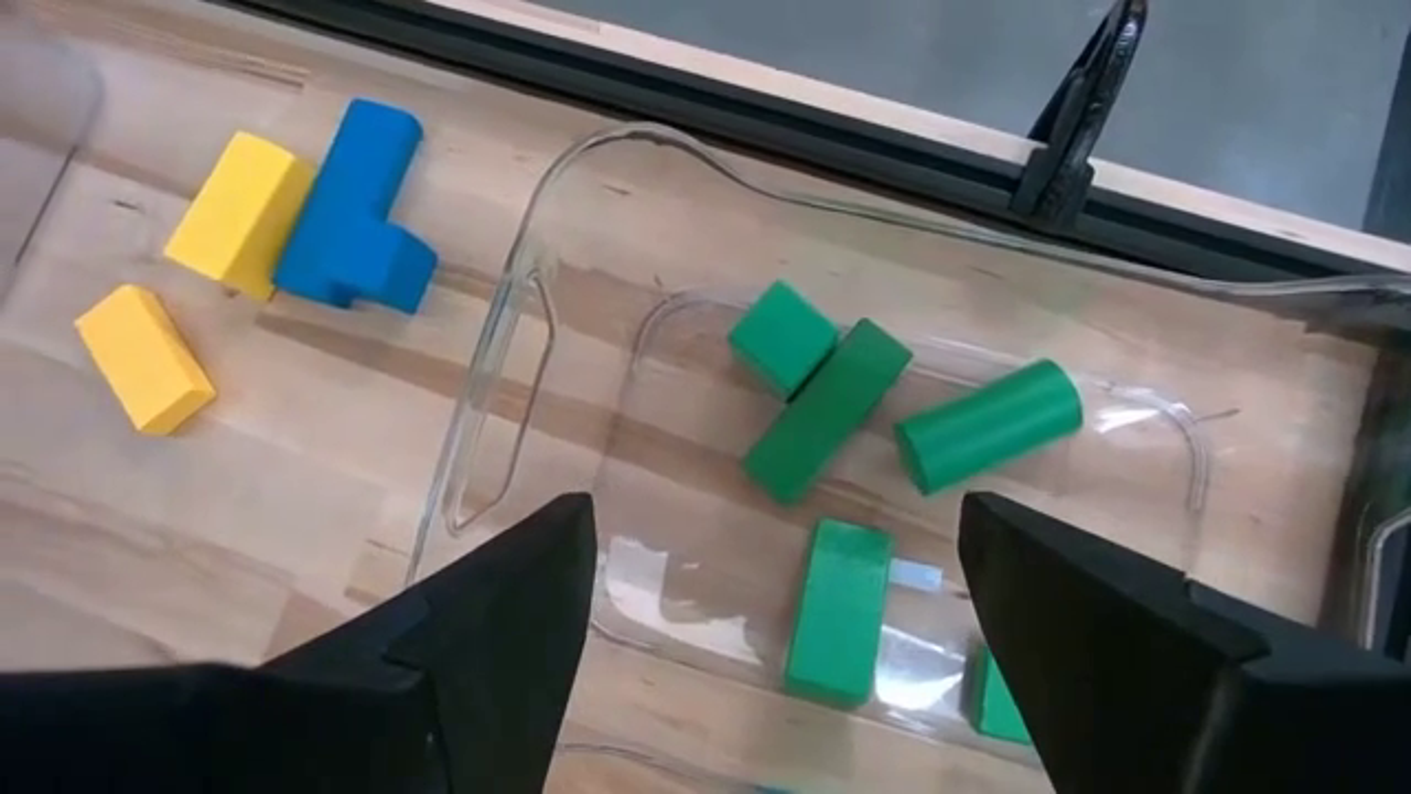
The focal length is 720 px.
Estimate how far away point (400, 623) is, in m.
0.066
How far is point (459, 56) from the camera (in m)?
0.324
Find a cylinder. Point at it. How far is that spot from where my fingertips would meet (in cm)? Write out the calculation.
Where the fingertips would meet: pixel (789, 522), depth ≈ 10.9 cm
Cylinder: pixel (986, 424), depth ≈ 25.7 cm
Ahead = object depth − fingertip depth = 25.7 − 10.9 = 14.8 cm
Right of the fingertips ≈ 8.5 cm
Down from the fingertips ≈ -1.0 cm
Straight-line distance = √(ahead² + right² + down²) = √(14.8² + 8.5² + (-1.0)²) = 17.1 cm
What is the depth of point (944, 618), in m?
0.272
